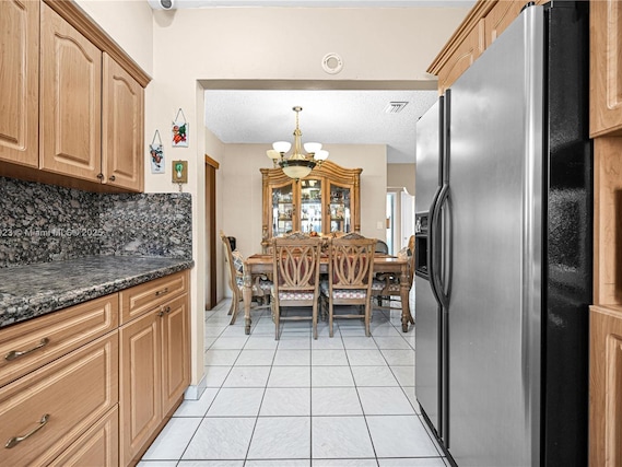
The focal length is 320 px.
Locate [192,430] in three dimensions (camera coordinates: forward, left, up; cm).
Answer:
(173, 63, -105)

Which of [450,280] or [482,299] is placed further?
[450,280]

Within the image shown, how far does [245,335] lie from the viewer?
3.28 meters

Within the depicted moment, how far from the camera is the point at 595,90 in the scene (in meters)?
0.89

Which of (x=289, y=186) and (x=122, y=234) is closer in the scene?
(x=122, y=234)

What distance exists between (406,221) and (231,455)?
5.92m

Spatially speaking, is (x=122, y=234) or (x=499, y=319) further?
(x=122, y=234)

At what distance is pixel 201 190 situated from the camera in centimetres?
211

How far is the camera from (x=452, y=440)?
135 cm

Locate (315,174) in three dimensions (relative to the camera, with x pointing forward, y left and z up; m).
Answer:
(4.83, -0.07, 0.89)

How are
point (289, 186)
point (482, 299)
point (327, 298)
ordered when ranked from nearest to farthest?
point (482, 299) < point (327, 298) < point (289, 186)

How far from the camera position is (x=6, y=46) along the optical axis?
45.3 inches

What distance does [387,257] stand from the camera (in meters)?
3.84

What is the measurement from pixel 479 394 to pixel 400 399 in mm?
1014

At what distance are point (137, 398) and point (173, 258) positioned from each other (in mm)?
851

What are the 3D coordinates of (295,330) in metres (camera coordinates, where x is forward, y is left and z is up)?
(3.47, 0.16, -1.05)

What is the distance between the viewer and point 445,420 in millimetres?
1409

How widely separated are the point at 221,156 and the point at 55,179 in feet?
11.2

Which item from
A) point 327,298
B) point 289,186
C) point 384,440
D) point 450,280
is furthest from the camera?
point 289,186

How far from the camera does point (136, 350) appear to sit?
1.38 meters

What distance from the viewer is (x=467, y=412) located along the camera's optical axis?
4.01 feet

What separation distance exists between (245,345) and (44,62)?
246 centimetres

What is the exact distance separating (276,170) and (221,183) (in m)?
0.86
